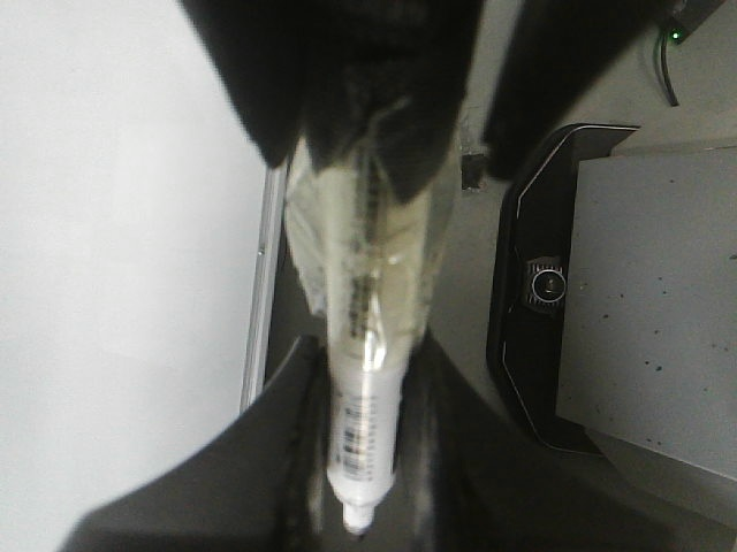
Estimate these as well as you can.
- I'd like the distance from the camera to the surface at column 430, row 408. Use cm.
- Approximately 9.1 cm
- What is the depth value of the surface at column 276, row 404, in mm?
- Approximately 92 mm
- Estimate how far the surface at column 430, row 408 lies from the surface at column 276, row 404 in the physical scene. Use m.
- Approximately 0.025 m
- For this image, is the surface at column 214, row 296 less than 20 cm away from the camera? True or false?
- False
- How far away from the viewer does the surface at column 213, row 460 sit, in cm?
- Approximately 7.3 cm
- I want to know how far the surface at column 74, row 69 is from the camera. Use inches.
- Approximately 11.4 in
